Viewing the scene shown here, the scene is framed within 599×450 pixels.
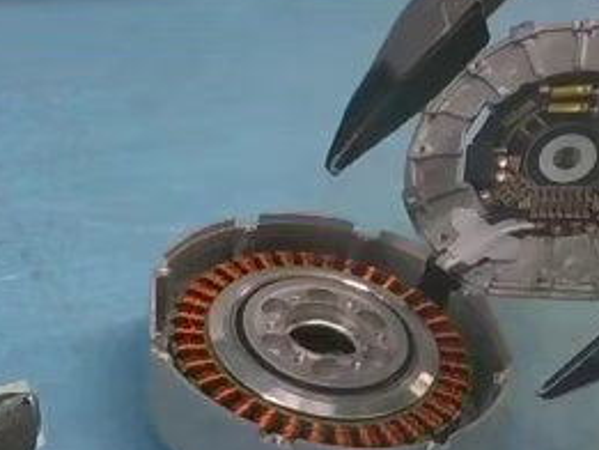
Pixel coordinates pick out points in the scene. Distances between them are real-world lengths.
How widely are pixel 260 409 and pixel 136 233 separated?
12.4 cm

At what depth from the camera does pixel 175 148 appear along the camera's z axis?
37.3cm

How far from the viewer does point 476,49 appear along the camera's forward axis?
0.766 ft

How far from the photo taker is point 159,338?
227 mm

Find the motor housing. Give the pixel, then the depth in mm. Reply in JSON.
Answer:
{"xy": [317, 363], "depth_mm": 229}

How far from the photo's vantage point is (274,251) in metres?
0.265

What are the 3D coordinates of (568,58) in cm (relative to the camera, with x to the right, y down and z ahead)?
(6.4, -3.9, 22.7)

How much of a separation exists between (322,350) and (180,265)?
45mm

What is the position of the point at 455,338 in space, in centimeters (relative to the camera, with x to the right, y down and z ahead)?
(4.3, 3.1, 24.7)

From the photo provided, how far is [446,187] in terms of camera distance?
0.827 ft

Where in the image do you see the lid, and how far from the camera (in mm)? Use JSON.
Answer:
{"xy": [568, 168], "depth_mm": 237}

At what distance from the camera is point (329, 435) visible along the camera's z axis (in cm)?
21.2

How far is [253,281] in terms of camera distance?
9.77 inches

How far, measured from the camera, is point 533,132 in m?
0.237

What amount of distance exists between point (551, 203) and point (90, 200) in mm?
170

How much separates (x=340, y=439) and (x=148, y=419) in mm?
61
